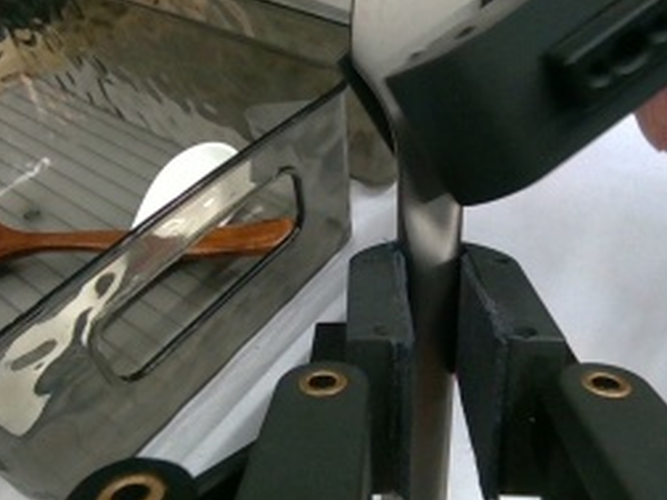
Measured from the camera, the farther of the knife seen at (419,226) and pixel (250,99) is pixel (250,99).
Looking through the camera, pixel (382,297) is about 0.083 metres away.
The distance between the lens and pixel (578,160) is 0.279 metres.
